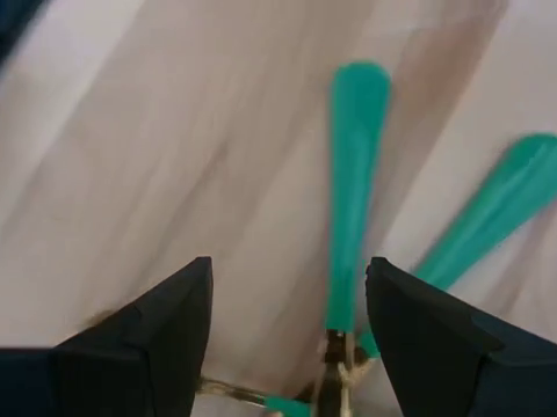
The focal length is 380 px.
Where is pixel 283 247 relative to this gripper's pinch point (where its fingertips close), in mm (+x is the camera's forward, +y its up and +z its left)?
(43, 3, 1)

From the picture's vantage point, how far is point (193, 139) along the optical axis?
16.5cm

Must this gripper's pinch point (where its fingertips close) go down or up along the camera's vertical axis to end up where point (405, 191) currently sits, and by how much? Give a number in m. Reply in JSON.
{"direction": "up", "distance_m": 0.026}

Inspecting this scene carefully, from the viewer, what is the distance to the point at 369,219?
152mm

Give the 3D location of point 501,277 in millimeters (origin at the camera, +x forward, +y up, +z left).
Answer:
(144, -26, -83)

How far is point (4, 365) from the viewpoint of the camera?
0.032 meters

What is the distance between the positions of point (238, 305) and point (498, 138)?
4.86 inches

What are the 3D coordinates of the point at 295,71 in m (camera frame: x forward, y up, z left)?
(0.167, 0.061, -0.007)

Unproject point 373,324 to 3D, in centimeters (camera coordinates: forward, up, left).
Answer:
(10.0, -3.1, -2.5)

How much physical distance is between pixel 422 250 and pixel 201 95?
11.6 centimetres

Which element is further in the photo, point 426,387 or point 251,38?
point 251,38

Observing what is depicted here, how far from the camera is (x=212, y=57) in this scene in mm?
172

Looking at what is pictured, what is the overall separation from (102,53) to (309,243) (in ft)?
0.449

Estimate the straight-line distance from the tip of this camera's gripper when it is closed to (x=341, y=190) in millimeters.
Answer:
52

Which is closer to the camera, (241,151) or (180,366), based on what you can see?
(180,366)

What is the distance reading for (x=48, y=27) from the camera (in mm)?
184

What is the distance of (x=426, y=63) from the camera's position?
16.4 cm

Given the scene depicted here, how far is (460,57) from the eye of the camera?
16.3 cm

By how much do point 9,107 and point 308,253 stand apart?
16.3cm

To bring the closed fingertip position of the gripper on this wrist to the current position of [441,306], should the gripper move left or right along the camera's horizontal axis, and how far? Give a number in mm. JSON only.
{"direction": "right", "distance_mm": 30}

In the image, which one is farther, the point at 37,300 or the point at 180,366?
the point at 37,300

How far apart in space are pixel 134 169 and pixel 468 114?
5.68 inches

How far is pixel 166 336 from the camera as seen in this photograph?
65 mm

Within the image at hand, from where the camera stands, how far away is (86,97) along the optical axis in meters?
0.174

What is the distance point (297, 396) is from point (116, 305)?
8.2 centimetres
